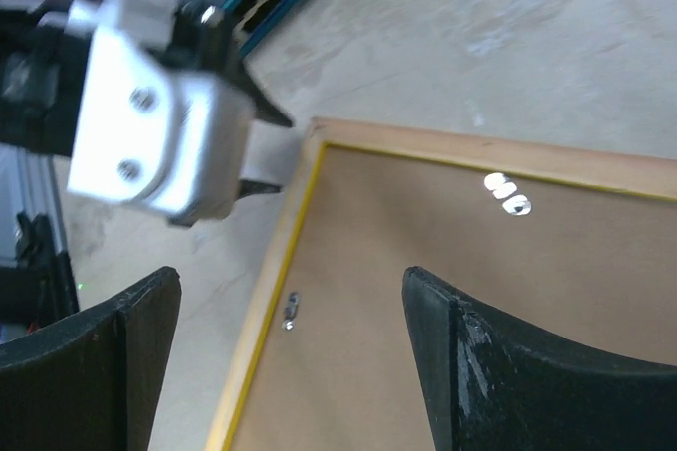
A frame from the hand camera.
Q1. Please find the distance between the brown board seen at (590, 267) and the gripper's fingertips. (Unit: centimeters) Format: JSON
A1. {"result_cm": 13.2}

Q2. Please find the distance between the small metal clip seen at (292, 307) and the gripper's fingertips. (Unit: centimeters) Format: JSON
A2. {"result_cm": 11.8}

